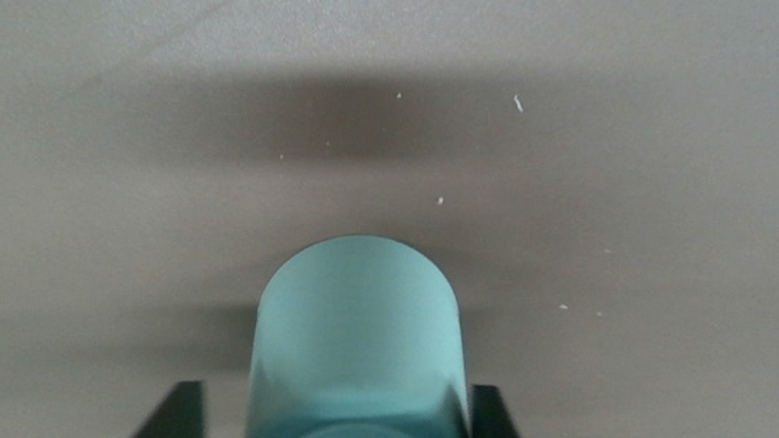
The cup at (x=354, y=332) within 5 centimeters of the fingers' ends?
Yes

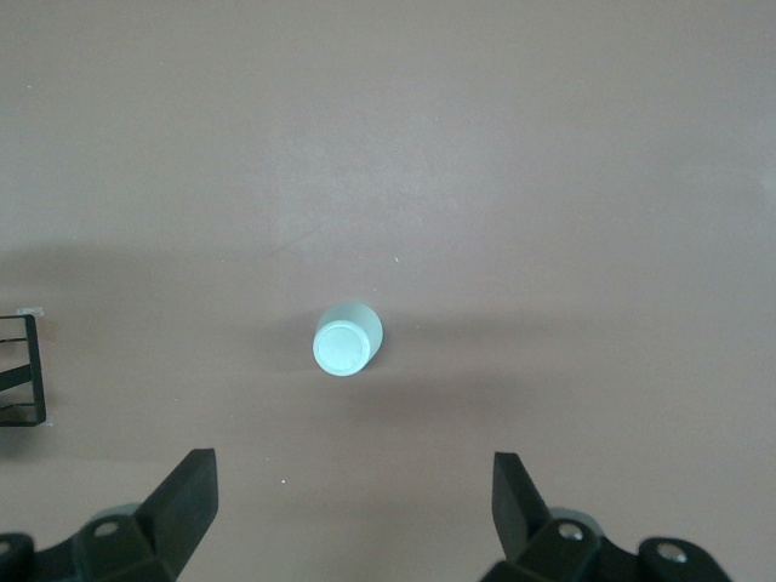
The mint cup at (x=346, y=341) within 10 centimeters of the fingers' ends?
No

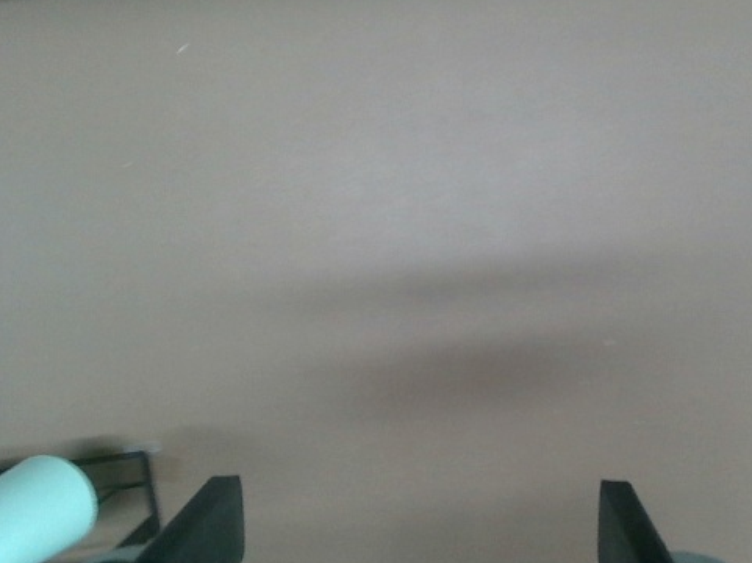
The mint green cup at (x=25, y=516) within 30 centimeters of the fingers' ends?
No

